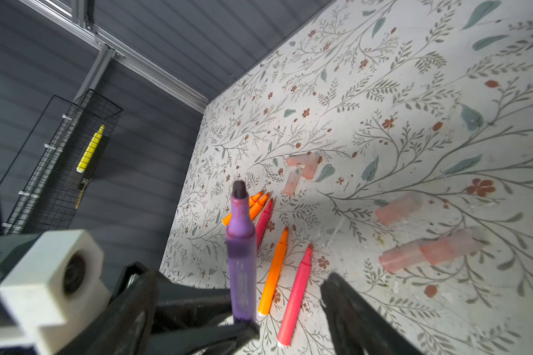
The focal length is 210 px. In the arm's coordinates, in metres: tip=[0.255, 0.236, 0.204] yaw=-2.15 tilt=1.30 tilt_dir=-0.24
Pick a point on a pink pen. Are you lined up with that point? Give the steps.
Pink pen: at (299, 288)
Spot straight below the gripper: (396, 312)
Offset right in the image ≈ -0.095 m
Offset up in the image ≈ 0.031 m
Image right, in the arm's axes = (cos(yaw), sin(yaw)) = (cos(-2.15), sin(-2.15)) = (-0.547, -0.837)
Image up, in the arm's axes = (-sin(yaw), cos(yaw)) = (0.837, -0.547)
Move = offset right × image right + offset up × image up = -0.095 × (-0.547, -0.837) + 0.031 × (0.837, -0.547) = (0.078, 0.063) m
New position = tip + move = (0.255, 0.236) + (0.078, 0.063) = (0.333, 0.299) m
Distance to move = √(0.078² + 0.063²) = 0.100 m
Lined up (within 0.02 m)? 0.100 ≥ 0.02, so no
